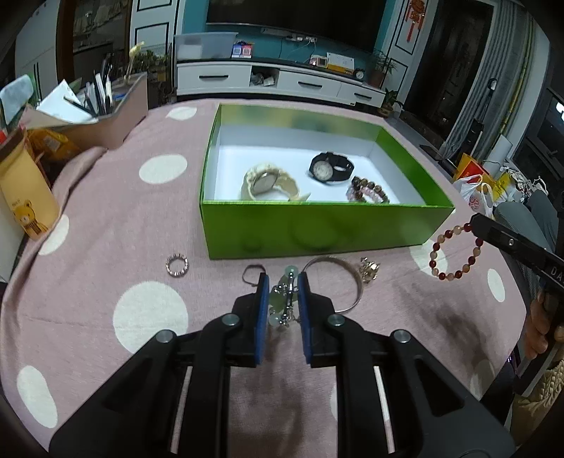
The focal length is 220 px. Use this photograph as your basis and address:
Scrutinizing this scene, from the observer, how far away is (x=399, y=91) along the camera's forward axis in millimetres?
2065

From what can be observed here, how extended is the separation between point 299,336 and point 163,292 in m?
0.121

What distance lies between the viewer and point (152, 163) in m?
0.265

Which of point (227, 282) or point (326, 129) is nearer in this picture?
point (227, 282)

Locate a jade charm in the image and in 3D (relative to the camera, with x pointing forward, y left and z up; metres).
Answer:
[286, 296], at (0.125, -0.003, -0.044)

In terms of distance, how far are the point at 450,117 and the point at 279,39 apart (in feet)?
7.160

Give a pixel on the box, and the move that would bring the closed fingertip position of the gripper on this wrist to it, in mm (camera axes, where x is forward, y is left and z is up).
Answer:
(317, 228), offset (47, -30, 30)

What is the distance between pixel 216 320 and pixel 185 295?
0.346ft

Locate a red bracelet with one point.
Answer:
(455, 250)

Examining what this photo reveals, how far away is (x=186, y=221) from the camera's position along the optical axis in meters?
0.213

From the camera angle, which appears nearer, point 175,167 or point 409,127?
point 175,167

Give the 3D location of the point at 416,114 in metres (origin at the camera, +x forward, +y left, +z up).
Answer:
(2.266, -1.845, 1.489)

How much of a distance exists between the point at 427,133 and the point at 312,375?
287.2 cm

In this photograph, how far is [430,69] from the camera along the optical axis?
1.758 meters

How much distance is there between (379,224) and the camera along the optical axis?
0.622 ft

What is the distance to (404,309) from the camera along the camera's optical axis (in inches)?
7.36

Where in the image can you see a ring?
(177, 265)

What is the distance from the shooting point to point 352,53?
5.379ft

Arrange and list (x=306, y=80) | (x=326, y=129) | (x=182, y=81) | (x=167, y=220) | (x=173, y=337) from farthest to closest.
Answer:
(x=306, y=80), (x=182, y=81), (x=326, y=129), (x=167, y=220), (x=173, y=337)

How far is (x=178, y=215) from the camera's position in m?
0.216

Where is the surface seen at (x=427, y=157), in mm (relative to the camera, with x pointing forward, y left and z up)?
(1680, -1405, 640)
